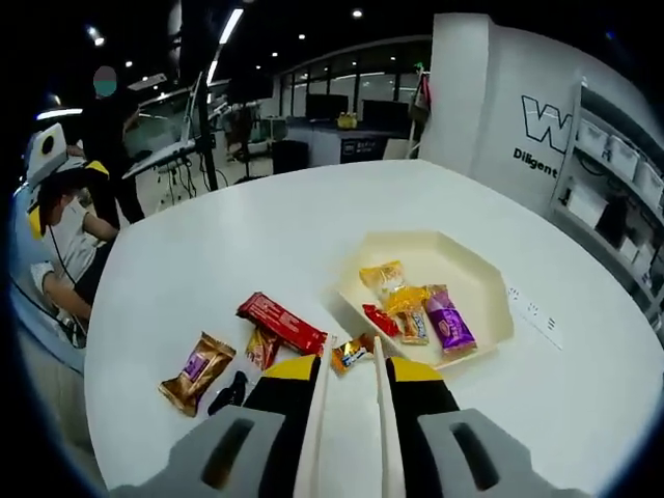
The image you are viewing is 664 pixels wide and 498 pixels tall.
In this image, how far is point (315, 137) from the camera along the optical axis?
2.139 m

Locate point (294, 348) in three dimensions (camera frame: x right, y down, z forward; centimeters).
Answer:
(-4.5, 7.9, 18.3)

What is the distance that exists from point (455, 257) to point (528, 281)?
0.164 meters

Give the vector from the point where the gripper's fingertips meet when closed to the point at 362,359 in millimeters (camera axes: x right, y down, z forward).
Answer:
(6, 37, 60)

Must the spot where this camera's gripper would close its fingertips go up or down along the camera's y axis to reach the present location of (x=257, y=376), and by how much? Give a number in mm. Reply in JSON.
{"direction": "down", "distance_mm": 41}

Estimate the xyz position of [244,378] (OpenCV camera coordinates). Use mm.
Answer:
(-81, 96, 147)

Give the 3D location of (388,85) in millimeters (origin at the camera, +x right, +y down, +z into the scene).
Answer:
(765, -2987, 2830)

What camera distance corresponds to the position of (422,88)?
1.771 m

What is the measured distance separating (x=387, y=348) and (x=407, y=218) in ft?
0.965

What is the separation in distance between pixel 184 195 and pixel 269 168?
4.619 ft

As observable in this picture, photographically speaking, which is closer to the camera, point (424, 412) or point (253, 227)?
point (424, 412)

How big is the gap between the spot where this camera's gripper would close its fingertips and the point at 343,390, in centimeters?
6.7

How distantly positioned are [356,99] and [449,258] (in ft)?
14.649

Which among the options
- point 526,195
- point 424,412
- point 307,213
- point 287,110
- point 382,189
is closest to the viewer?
point 424,412

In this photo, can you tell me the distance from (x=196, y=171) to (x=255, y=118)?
5.818ft

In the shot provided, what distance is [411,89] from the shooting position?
8.413 ft

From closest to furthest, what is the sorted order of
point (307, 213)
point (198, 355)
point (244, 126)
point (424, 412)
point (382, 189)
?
point (424, 412) < point (198, 355) < point (307, 213) < point (382, 189) < point (244, 126)

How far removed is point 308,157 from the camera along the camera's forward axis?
7.814ft

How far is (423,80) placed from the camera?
1708mm

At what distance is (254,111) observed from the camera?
11.479ft

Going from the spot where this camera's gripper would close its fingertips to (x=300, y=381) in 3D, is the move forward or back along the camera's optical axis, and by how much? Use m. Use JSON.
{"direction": "back", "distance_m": 0.051}

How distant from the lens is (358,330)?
0.214 m

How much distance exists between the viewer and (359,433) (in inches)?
5.24

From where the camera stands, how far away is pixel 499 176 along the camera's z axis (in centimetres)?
184.0

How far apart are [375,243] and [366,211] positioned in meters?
0.150

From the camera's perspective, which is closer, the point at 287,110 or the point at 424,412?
the point at 424,412

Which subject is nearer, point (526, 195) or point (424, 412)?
point (424, 412)
